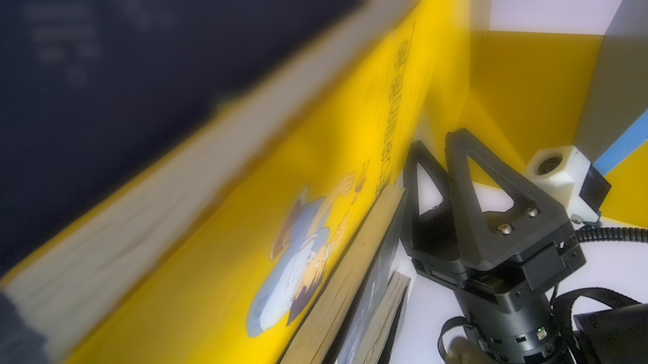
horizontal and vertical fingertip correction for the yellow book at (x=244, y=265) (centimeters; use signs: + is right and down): (-1.2, -3.4)
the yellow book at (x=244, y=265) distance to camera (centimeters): 7.9
